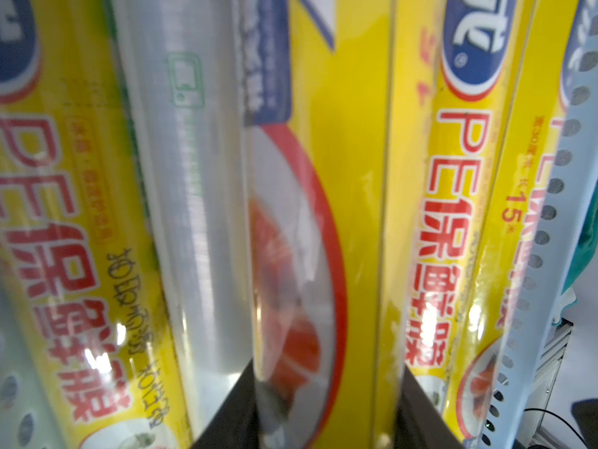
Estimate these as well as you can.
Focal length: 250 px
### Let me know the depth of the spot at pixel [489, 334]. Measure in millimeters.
115 millimetres

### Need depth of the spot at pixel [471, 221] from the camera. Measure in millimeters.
80 millimetres

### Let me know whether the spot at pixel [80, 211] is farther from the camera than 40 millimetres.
Yes

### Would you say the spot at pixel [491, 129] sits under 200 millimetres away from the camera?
Yes

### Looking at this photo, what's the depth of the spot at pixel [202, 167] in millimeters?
82 millimetres

